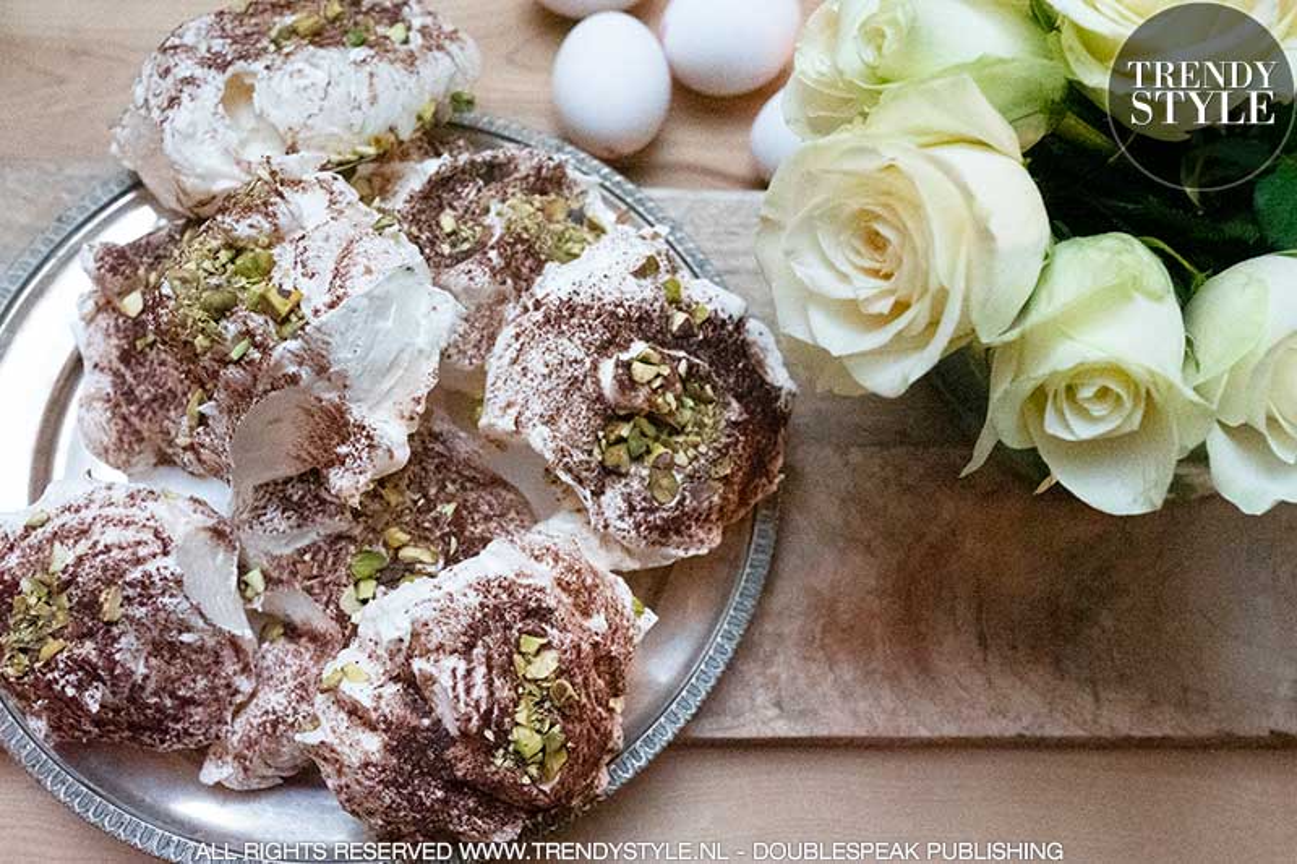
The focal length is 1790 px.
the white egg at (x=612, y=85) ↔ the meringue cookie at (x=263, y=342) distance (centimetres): 18.7
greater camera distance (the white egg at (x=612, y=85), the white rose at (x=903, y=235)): white egg
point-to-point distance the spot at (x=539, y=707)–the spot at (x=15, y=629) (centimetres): 17.5
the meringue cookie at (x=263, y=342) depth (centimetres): 57.2
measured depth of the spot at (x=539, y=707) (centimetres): 56.4
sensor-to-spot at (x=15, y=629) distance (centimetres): 58.4
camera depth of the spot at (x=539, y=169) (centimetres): 63.8
